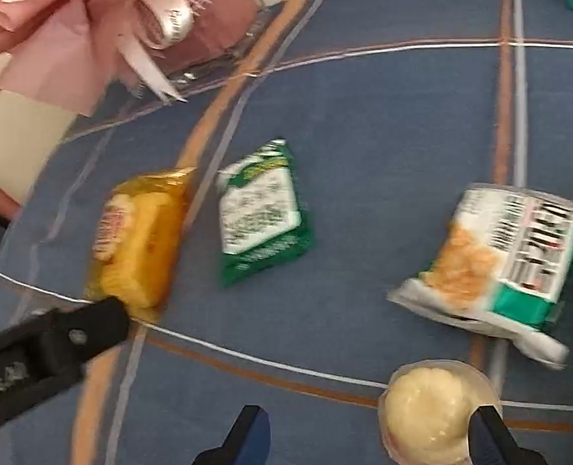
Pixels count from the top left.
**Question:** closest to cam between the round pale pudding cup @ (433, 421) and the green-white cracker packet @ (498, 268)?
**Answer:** The round pale pudding cup

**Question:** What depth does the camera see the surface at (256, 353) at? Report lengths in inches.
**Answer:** 7.2 in

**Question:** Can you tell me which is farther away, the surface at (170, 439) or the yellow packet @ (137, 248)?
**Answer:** The yellow packet @ (137, 248)

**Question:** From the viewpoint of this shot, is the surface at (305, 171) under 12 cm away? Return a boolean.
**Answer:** False

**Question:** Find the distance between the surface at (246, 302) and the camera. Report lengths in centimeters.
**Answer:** 20.3 cm

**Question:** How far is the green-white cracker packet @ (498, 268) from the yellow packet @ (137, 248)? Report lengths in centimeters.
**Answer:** 18.3 cm

